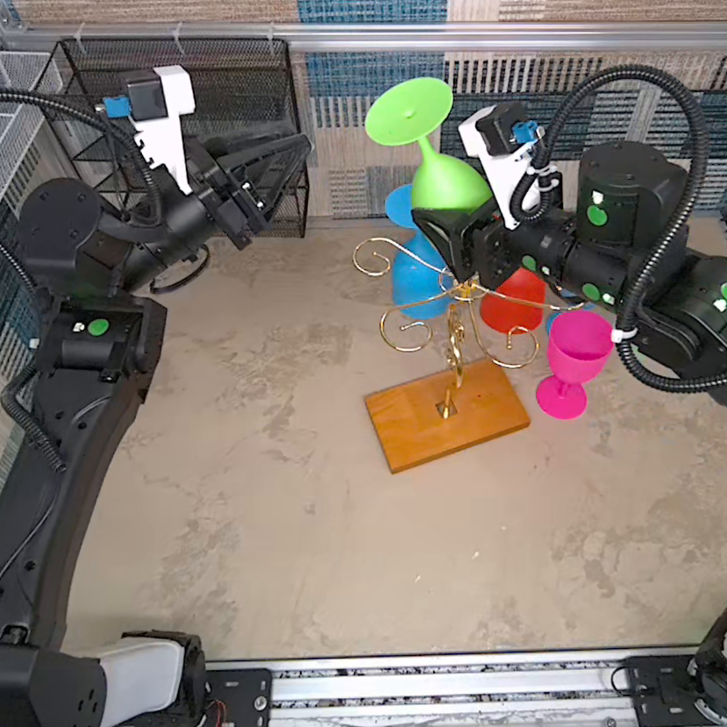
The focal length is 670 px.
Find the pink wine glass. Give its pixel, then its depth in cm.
(560, 397), 98.5 cm
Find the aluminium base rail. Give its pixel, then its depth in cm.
(564, 724), 74.0 cm
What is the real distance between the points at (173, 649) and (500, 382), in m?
0.558
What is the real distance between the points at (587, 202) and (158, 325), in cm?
34.5
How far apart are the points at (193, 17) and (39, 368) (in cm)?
64.1
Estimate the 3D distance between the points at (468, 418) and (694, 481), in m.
0.318
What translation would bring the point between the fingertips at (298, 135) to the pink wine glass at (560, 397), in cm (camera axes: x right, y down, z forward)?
32.9, 29.5, 41.2
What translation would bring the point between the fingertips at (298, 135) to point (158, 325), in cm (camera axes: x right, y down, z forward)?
-10.8, 16.2, -3.5
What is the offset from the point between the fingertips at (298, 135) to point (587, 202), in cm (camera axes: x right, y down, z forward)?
21.4, 7.2, -11.8
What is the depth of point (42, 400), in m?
0.477
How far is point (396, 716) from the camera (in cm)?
74.6
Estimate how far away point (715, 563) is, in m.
0.847
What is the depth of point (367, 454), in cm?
94.3
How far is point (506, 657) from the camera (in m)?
0.797
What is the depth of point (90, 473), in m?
0.470
